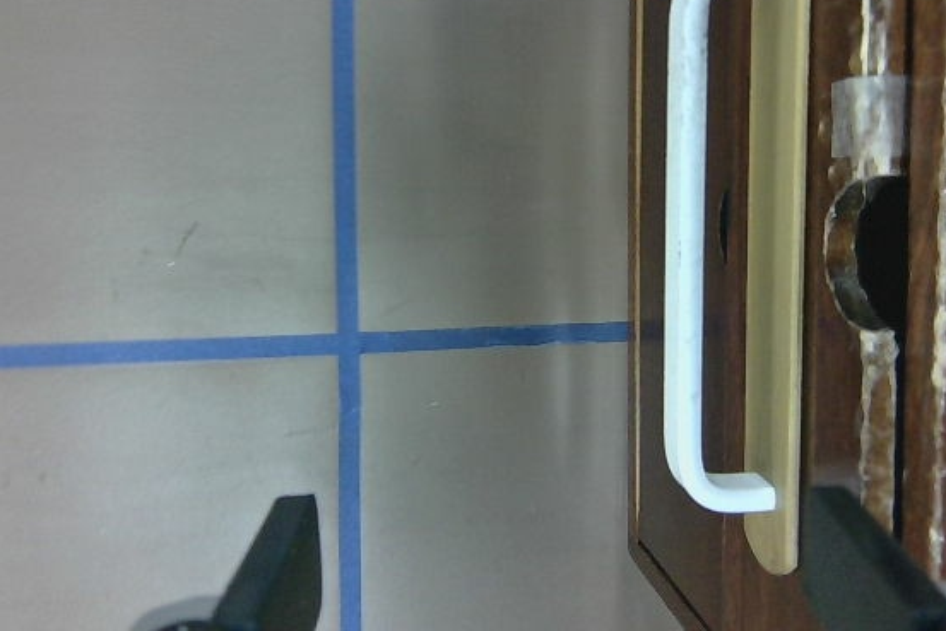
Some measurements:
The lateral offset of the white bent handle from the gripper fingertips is 6.0 cm right.
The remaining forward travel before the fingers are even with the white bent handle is 7.2 cm.
